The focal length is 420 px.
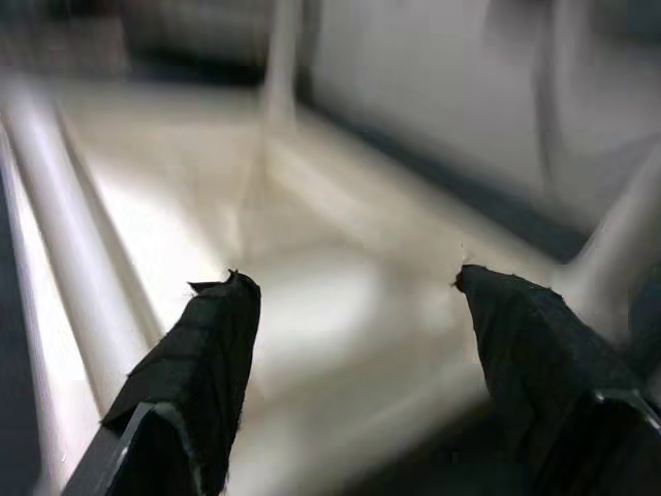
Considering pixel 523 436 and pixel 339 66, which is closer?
pixel 523 436

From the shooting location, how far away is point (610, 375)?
60 mm

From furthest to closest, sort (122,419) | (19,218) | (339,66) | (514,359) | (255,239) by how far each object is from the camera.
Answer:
1. (339,66)
2. (255,239)
3. (19,218)
4. (514,359)
5. (122,419)

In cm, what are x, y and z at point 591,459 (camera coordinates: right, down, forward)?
(3.7, 3.0, 6.1)

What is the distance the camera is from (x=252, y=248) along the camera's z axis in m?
0.325

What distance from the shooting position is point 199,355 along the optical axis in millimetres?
66

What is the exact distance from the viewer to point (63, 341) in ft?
0.658

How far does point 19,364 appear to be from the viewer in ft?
0.665

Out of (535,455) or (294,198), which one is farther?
(294,198)

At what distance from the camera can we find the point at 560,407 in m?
0.064

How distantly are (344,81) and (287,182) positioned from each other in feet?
1.721

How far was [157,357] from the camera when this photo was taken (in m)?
0.067

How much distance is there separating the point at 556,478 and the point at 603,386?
1.8 cm

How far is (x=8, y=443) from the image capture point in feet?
0.580

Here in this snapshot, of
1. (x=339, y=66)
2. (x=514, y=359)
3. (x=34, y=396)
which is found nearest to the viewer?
(x=514, y=359)

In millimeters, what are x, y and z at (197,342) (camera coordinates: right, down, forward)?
(-23, 15, 69)

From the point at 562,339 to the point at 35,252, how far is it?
0.275 metres

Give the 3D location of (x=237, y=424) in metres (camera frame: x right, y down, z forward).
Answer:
(-0.021, 0.036, 0.086)

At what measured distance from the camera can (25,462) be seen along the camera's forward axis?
17.2 centimetres

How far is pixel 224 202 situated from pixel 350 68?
0.593 metres

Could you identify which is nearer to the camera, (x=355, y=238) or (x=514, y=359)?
(x=514, y=359)

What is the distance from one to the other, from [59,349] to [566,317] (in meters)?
0.216

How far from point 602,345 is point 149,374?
7.0 centimetres
